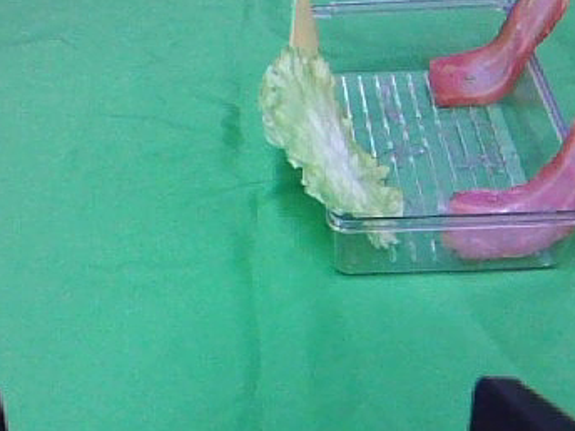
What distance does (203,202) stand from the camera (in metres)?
0.485

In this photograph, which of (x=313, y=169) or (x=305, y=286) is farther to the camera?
(x=305, y=286)

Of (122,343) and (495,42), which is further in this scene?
(495,42)

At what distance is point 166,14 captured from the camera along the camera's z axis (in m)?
0.610

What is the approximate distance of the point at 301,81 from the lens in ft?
1.448

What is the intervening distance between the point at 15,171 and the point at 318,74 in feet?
0.638

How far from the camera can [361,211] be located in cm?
42.7

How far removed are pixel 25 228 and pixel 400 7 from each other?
27.4 cm

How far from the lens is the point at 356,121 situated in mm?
534

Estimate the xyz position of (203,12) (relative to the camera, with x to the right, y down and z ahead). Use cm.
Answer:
(-6.3, -15.1, 61.2)

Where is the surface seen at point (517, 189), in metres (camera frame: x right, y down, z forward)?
(0.130, -0.015, 0.480)

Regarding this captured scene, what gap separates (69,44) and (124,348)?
26.5cm

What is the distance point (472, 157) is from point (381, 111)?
0.067 meters

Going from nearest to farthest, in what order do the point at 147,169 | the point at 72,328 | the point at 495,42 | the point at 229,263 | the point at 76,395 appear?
the point at 76,395 < the point at 72,328 < the point at 229,263 < the point at 147,169 < the point at 495,42

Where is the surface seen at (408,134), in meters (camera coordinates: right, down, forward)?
(0.076, -0.051, 0.526)

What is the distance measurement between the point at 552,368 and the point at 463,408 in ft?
0.169

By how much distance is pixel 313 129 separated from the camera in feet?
1.418

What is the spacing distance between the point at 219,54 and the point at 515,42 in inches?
7.72

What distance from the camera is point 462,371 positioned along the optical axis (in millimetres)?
413

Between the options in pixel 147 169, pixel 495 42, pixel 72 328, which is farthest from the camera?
pixel 495 42

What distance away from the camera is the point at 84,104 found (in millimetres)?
542

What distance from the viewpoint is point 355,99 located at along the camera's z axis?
54.7 centimetres

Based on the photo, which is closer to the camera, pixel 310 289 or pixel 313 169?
pixel 313 169
